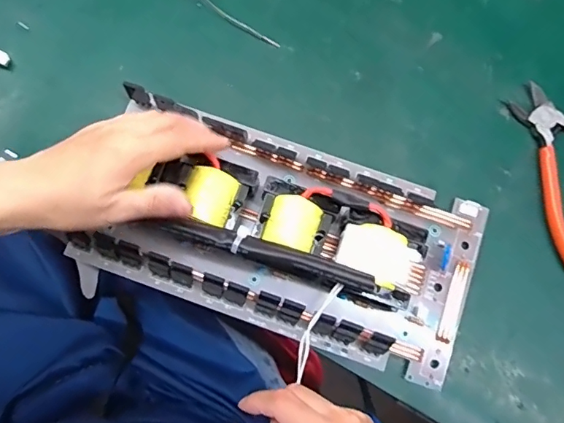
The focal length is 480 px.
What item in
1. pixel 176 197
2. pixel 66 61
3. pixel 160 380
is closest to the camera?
pixel 176 197

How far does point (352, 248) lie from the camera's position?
12.86 inches

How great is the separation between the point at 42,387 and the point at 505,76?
48.9 centimetres

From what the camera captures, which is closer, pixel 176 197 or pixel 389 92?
pixel 176 197

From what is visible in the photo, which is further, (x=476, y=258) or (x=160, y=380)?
(x=160, y=380)

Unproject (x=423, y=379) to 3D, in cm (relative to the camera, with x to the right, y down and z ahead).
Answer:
(9.9, 11.9, 34.7)

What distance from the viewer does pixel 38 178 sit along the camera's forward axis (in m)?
0.266

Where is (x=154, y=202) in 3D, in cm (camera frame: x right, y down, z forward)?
(-7.4, -0.5, 27.7)

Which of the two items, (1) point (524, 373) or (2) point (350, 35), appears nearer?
(1) point (524, 373)

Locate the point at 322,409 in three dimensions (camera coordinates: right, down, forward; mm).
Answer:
(23, 114, 281)

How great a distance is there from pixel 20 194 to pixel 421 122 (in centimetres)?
29.2

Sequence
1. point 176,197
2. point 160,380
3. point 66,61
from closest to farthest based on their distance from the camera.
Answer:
point 176,197, point 66,61, point 160,380

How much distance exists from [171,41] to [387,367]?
0.305 meters

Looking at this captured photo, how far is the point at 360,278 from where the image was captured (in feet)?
1.005

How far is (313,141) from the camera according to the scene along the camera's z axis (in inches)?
15.16

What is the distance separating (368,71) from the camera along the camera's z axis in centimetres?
39.6

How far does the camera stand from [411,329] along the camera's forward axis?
35.4 cm

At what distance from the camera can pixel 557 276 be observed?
372 millimetres

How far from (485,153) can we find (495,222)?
54 millimetres

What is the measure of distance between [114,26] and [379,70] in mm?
219

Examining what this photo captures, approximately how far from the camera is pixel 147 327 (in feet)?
1.639

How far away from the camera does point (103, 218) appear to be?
0.272 m

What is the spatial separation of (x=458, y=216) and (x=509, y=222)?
42mm
